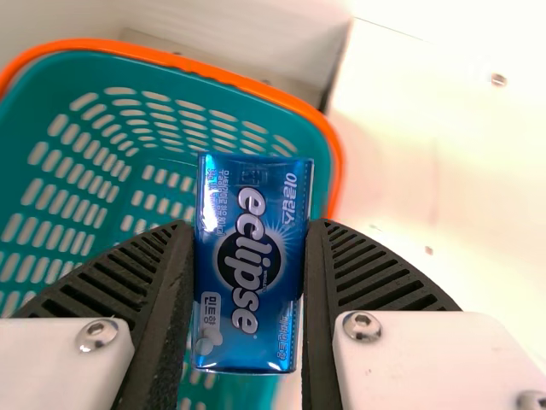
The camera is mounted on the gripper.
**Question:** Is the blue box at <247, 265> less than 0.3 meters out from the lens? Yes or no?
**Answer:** Yes

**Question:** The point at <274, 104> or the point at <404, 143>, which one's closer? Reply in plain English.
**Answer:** Between the point at <404, 143> and the point at <274, 104>, the one closer to the camera is the point at <274, 104>.

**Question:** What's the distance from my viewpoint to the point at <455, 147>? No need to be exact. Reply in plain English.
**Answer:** The depth at the point at <455, 147> is 0.35 meters.

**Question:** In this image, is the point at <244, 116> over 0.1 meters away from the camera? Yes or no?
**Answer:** Yes

